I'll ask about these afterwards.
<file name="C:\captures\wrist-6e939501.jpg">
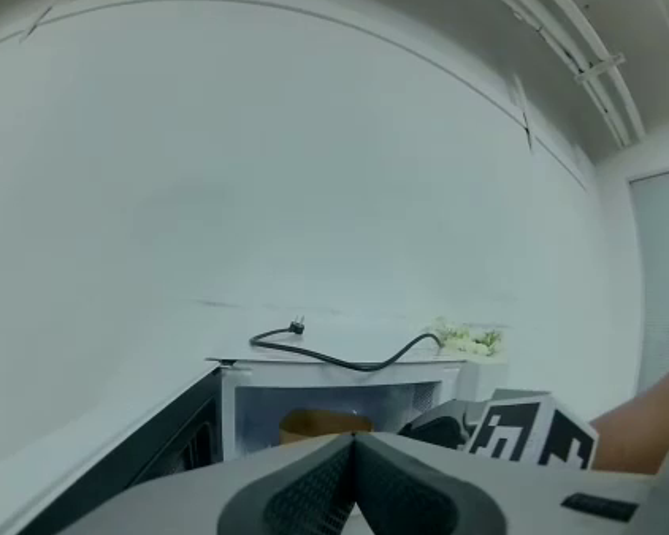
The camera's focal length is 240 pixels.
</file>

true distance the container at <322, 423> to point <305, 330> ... 23 cm.
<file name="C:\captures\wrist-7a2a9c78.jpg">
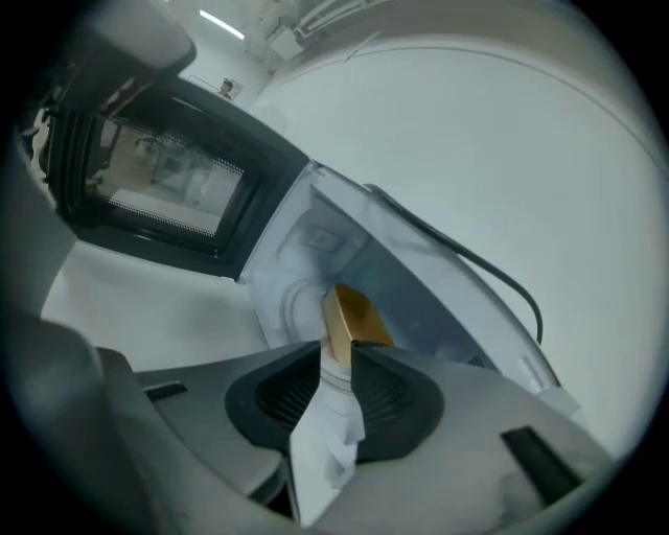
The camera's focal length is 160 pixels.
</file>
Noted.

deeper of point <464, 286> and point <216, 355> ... Point <216, 355>.
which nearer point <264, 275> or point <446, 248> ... Point <446, 248>.
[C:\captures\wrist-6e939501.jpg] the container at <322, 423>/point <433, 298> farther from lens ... Point <433, 298>.
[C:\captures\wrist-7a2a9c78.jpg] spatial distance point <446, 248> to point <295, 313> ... 25 cm.
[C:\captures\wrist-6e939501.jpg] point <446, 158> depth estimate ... 83 cm.
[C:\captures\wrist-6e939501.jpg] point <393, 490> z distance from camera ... 6 cm.
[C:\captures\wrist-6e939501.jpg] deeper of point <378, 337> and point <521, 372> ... Point <521, 372>.
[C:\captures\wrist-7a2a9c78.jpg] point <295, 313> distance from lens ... 28 cm.
